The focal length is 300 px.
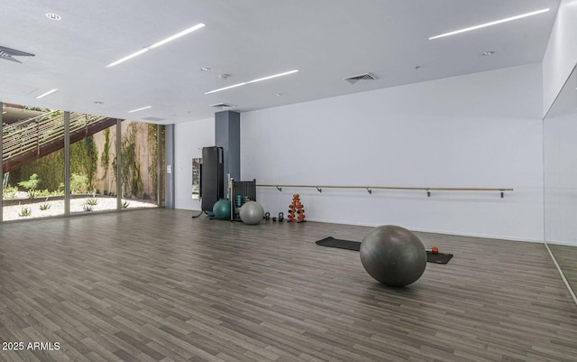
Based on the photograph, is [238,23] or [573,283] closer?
[573,283]

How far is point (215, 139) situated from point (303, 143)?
3.14 meters

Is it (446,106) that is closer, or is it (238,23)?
(238,23)

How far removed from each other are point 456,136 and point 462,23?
2599mm

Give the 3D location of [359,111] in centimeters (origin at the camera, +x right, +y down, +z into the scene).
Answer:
(164, -161, 705)

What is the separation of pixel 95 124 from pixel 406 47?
9.26m

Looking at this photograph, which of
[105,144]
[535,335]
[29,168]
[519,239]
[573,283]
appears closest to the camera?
[535,335]

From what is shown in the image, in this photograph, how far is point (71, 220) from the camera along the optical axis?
8172 millimetres

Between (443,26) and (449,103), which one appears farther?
(449,103)

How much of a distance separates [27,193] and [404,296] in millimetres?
9635

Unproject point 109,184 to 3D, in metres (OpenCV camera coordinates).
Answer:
(-5.76, 0.12, 9.79)

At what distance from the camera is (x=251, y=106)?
8.48m

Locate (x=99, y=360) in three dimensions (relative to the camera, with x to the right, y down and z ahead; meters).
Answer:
(-1.22, 1.16, 1.97)

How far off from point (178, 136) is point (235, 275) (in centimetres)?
845

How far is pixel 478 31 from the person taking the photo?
4.08 m

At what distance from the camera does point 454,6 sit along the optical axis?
3463 millimetres

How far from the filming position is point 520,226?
5340 mm

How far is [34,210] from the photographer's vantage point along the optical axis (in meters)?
8.27

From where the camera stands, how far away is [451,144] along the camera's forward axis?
5.97 m

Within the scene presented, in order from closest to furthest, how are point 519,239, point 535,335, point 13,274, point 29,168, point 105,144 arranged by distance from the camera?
point 535,335, point 13,274, point 519,239, point 29,168, point 105,144

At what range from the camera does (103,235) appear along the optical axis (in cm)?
612

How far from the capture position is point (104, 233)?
6.33 meters

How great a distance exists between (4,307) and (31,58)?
13.3 feet
